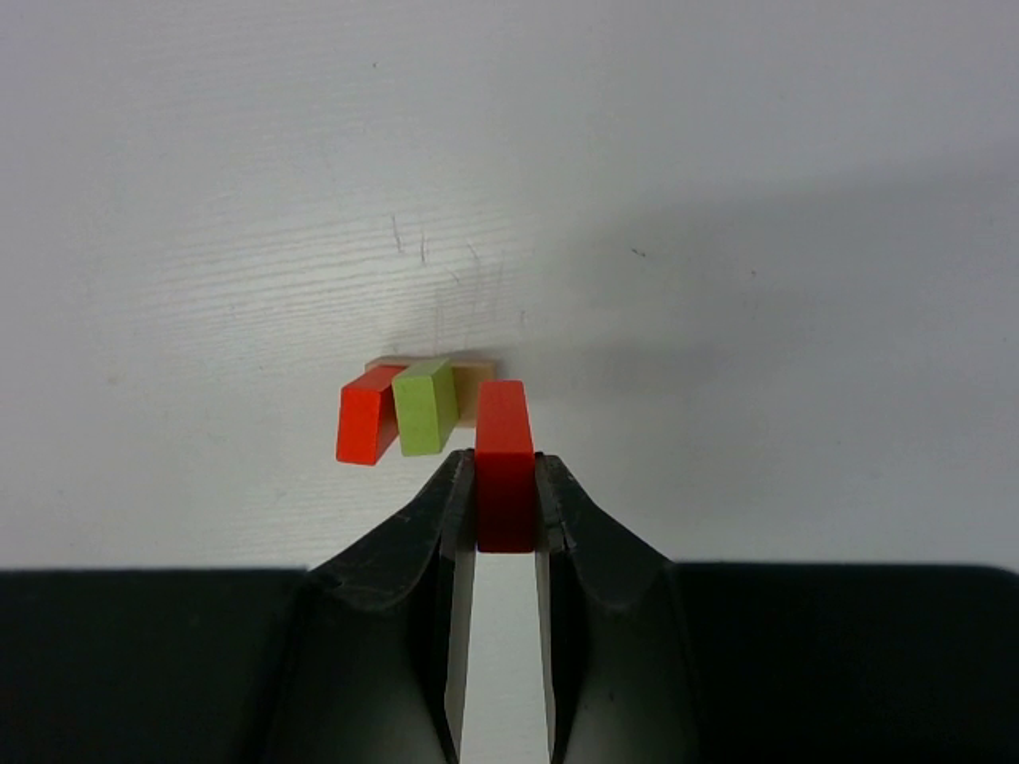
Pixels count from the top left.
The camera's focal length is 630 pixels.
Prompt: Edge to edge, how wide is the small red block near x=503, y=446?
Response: 1.3 centimeters.

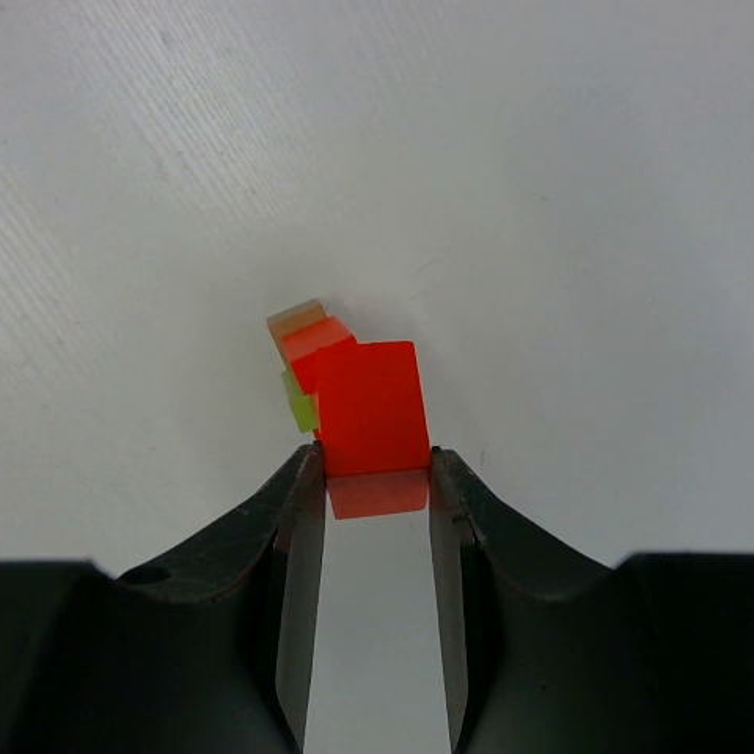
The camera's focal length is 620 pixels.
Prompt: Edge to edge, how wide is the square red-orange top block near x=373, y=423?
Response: 2.6 centimeters.

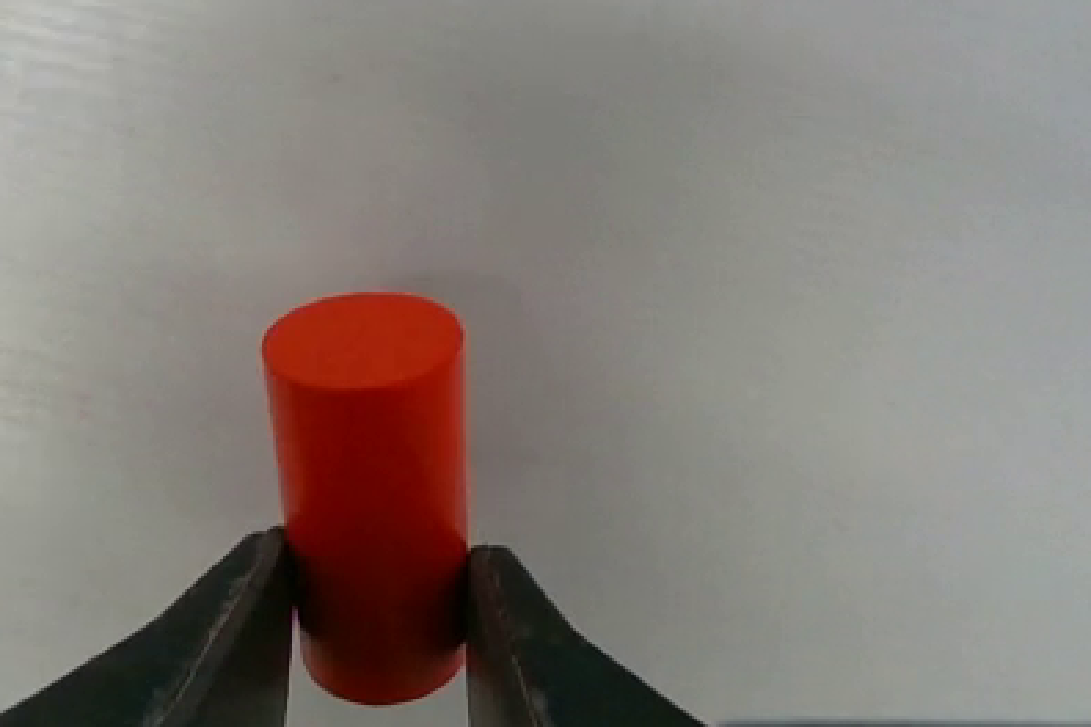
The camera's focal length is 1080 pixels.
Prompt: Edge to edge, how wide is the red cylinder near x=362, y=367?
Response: 2.2 centimeters.

